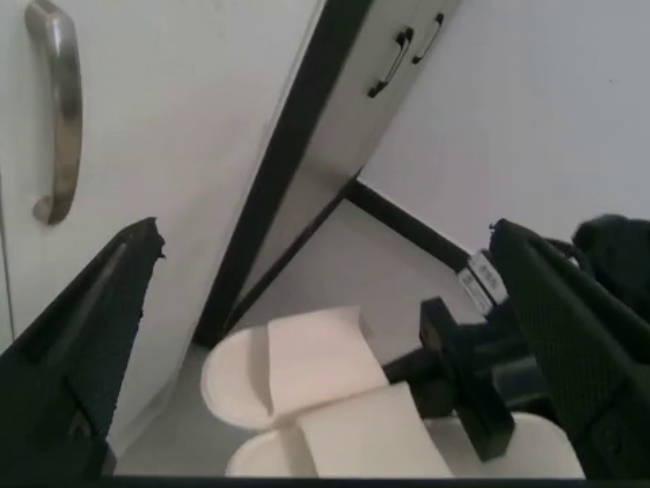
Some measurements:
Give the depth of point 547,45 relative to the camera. about 104.3 cm
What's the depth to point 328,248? about 128.4 cm
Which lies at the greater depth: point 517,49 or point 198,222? point 517,49
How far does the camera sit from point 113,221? about 28.0 cm
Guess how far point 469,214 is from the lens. about 130.9 cm
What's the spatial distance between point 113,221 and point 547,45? about 109.0 cm
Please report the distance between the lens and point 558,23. about 101.5 cm
